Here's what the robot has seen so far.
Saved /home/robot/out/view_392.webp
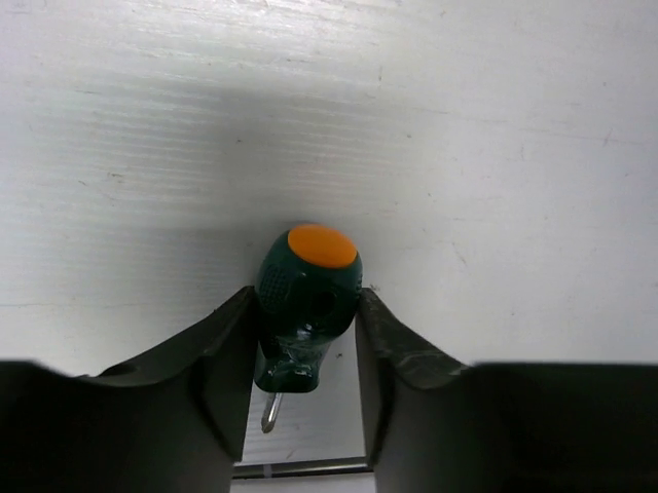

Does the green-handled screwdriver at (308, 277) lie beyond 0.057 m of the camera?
Yes.

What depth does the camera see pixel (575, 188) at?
0.155 m.

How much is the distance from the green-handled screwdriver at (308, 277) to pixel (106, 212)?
0.069 m.

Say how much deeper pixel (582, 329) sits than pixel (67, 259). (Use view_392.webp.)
0.058 m.

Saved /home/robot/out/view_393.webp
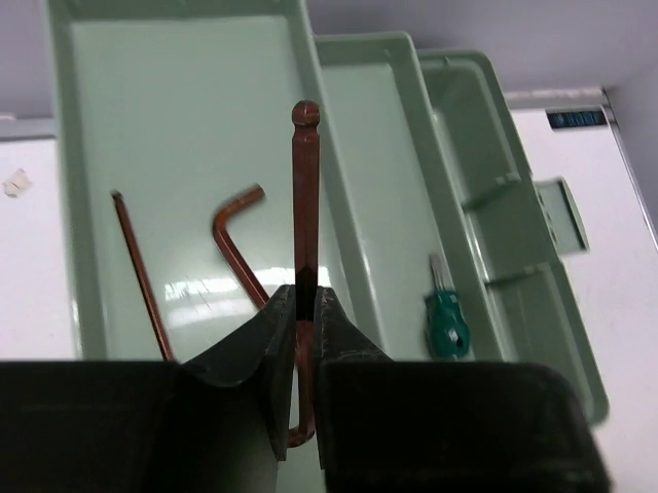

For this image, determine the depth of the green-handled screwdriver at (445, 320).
0.332 m.

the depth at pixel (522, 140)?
0.592 m.

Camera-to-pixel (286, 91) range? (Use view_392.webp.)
0.122 m.

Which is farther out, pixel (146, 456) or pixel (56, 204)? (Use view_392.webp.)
Pixel (56, 204).

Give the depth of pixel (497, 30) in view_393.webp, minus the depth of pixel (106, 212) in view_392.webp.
0.342 m.

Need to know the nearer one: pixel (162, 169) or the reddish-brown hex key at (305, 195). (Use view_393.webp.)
The reddish-brown hex key at (305, 195).

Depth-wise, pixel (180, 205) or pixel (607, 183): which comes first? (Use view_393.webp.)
Pixel (180, 205).

